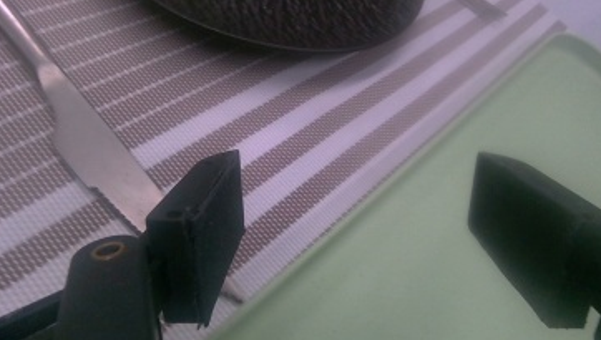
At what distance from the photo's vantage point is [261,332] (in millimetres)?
130

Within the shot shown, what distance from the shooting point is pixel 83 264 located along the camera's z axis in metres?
0.07

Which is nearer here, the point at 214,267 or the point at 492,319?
the point at 214,267

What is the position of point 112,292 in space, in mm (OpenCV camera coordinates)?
(-30, 20, 59)

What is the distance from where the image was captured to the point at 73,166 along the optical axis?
5.75 inches

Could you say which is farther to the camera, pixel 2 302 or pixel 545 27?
pixel 545 27

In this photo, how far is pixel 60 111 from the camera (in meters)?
0.15

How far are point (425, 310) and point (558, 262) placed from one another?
87 millimetres

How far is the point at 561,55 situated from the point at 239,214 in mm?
303

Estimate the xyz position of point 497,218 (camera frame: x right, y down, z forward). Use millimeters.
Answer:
(51, 12, 89)

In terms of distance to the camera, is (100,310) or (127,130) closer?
(100,310)

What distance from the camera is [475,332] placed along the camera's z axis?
0.15m

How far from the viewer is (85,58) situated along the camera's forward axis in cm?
17.0

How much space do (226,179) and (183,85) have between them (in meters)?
0.10

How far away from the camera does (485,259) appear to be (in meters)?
0.17

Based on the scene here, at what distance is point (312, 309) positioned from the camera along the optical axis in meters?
0.14

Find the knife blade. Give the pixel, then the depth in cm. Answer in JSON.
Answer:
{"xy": [85, 141], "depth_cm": 15.2}

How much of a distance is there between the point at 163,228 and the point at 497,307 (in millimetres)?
153
